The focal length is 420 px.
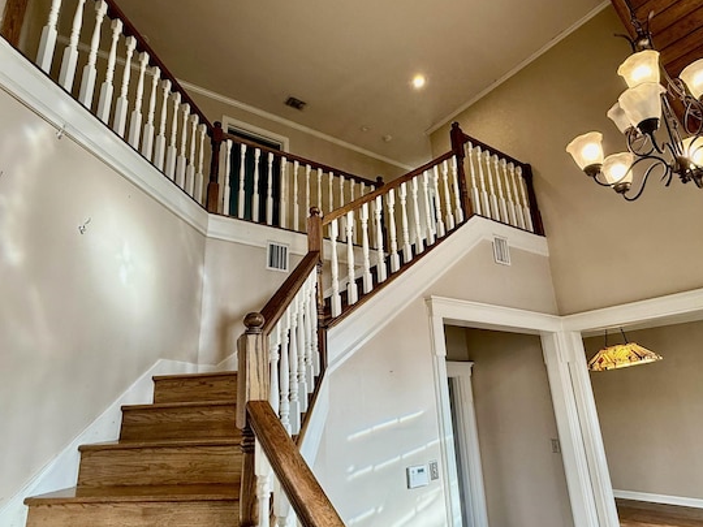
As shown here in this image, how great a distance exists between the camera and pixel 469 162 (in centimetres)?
406

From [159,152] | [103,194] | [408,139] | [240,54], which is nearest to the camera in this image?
[103,194]

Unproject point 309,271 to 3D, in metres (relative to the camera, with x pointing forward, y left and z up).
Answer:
(2.35, 0.23, -0.04)

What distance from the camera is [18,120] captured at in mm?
1926

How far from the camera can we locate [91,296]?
226cm

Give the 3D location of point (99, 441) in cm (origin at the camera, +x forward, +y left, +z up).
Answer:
(222, 132, -94)

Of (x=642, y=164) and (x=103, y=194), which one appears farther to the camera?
(x=642, y=164)

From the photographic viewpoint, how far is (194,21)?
4.21 m

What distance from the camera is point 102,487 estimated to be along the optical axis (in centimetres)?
193

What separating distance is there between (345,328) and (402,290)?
1.93 ft

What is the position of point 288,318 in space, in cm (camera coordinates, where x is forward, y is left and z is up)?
(207, 31, -27)

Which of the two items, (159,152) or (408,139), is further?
(408,139)

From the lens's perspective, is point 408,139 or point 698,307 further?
point 408,139

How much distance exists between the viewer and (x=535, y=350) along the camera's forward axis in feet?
14.2

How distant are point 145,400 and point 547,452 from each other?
3.59 m

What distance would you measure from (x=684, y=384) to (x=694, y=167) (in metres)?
5.91

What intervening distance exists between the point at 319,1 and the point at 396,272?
2.85 meters

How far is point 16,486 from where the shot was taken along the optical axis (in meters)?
1.75

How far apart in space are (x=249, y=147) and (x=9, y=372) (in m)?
2.91

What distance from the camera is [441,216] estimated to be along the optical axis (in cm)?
366

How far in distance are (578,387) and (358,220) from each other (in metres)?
2.97

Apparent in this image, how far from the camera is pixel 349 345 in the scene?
2.64 metres

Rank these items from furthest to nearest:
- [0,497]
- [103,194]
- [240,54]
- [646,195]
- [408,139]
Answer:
[408,139]
[240,54]
[646,195]
[103,194]
[0,497]
